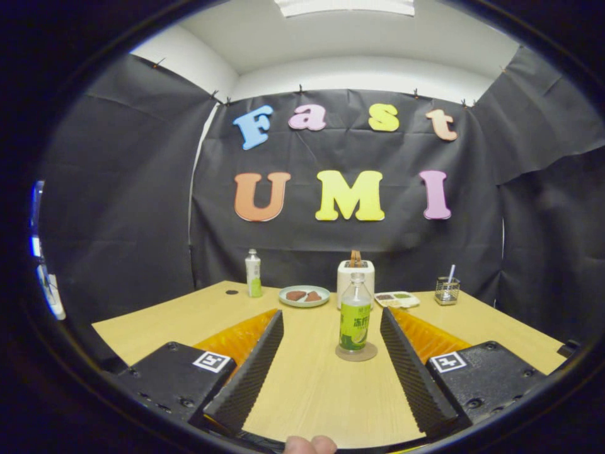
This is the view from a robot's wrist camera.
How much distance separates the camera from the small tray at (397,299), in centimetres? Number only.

64.1

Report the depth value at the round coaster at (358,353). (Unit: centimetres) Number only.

33.3

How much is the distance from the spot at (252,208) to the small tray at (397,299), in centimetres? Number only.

84.2

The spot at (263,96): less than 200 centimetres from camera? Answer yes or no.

yes

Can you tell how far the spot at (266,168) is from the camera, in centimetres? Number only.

107.3

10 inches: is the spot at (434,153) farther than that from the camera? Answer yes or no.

yes

